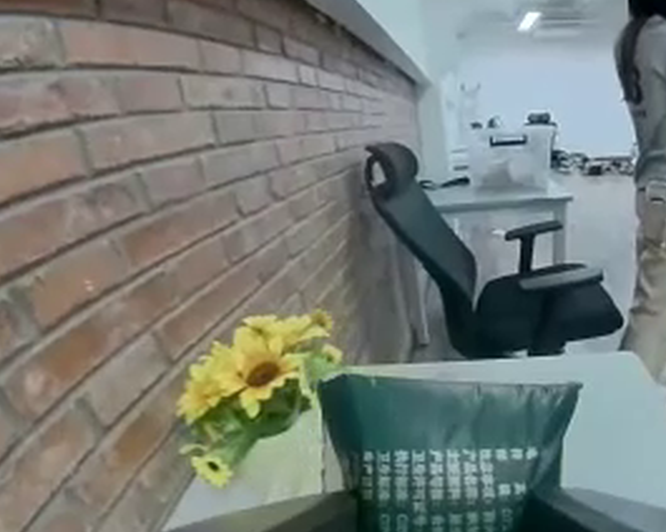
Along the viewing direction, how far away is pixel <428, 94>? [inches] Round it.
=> 110 in
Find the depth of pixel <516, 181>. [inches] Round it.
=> 64 in
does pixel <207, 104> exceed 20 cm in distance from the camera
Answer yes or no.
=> yes
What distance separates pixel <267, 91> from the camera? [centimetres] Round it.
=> 75 cm
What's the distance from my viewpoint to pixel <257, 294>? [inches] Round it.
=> 26 in
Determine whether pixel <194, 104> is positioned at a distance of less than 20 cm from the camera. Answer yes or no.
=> no
